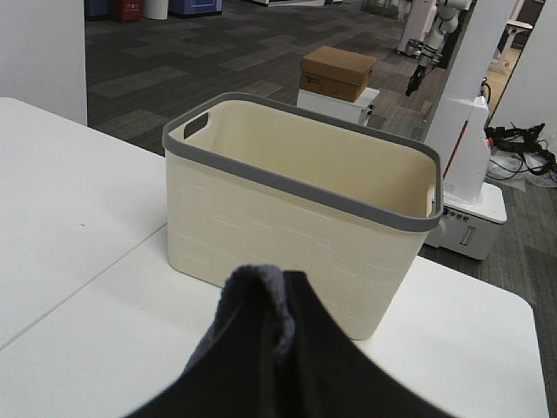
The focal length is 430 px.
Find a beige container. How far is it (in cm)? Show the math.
Location: (291, 187)
Endpoints: (166, 155), (416, 252)
Span in pixels = √((416 − 166)² + (252 − 155)²) = 268 px
True span ≈ 32.0 cm
Distance from the camera = focal length × true span ÷ span in pixels = 430 × 32.0 ÷ 268 = 51.3 cm
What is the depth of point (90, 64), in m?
3.47
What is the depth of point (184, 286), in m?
0.60
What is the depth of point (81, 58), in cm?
131.6
